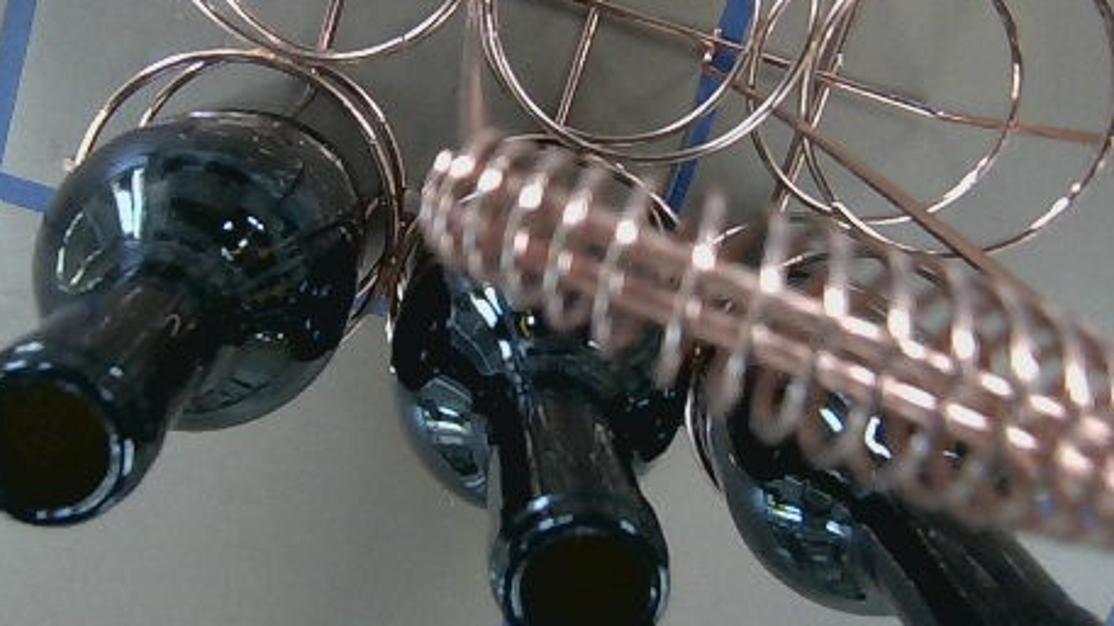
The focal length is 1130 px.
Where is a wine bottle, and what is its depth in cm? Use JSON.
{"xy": [198, 242], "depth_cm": 22.4}
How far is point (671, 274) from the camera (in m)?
0.100
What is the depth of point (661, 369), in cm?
25.0
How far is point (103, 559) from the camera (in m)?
0.439
